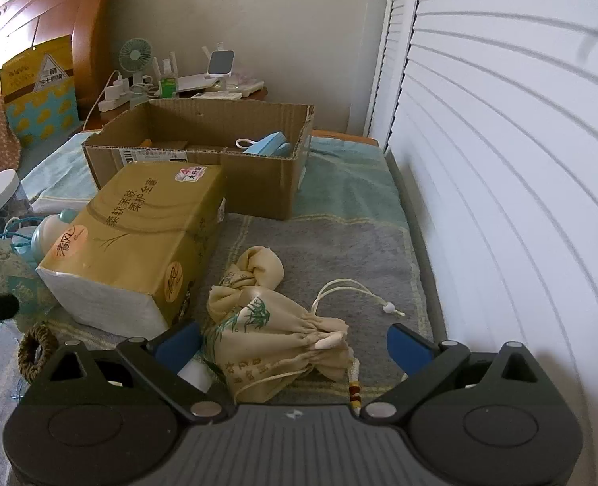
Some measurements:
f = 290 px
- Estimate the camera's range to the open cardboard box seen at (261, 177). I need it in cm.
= 23.5
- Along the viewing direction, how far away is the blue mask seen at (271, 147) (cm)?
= 27.8
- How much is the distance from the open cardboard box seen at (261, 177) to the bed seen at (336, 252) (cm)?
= 8.6
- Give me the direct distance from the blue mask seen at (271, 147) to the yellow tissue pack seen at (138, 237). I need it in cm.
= 16.5
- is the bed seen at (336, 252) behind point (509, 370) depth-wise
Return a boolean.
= True
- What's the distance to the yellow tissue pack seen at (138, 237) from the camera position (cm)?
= 15.6
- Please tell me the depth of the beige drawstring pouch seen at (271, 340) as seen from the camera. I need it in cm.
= 14.1
